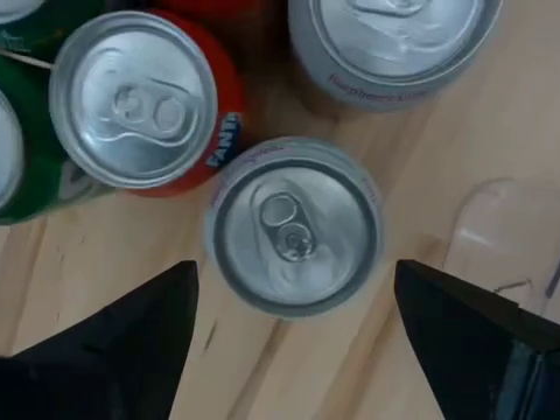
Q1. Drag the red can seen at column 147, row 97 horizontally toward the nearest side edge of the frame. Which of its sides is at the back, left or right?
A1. right

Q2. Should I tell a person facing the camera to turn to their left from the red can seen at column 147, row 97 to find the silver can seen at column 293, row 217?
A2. yes

